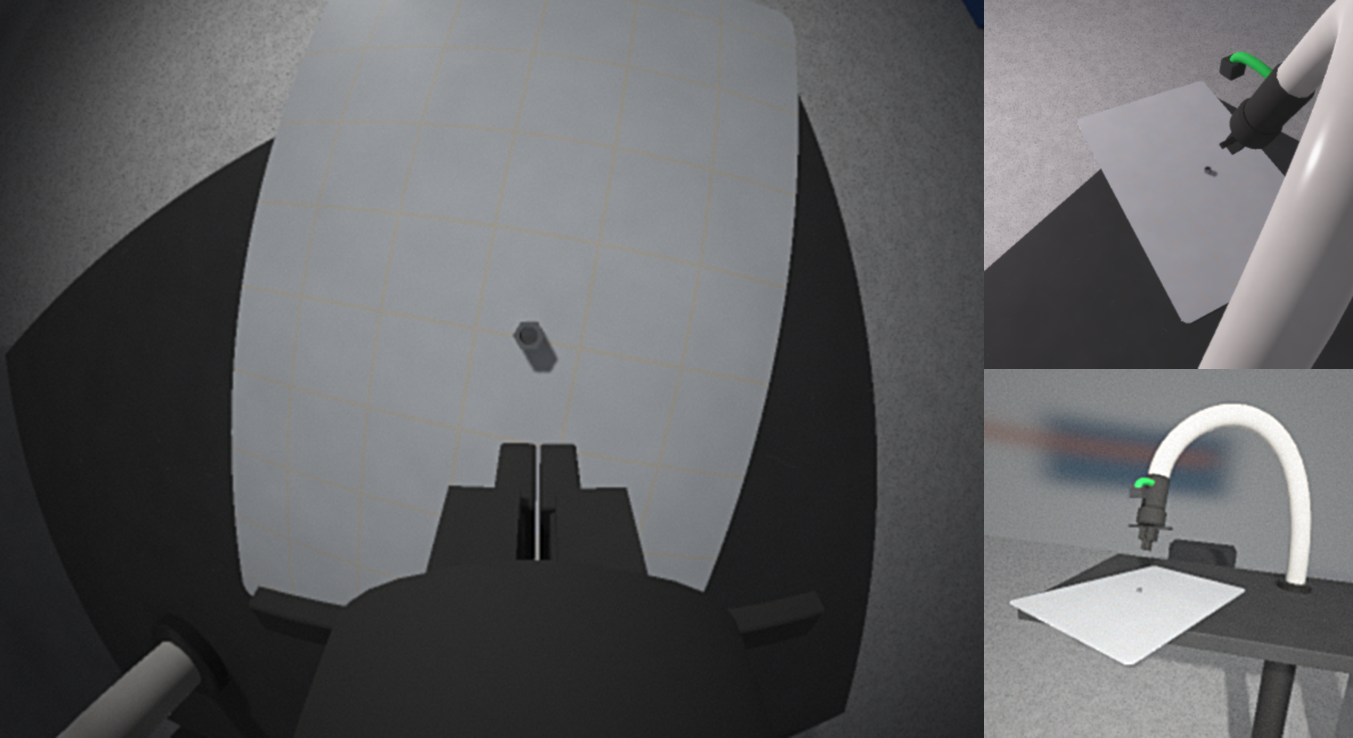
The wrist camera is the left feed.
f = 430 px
| the nut at pixel column 529, row 345 ahead of fingertips along the gripper's pointing direction | 8.8 cm |
| sideways alignment to the nut at pixel column 529, row 345 | 0.4 cm to the left |
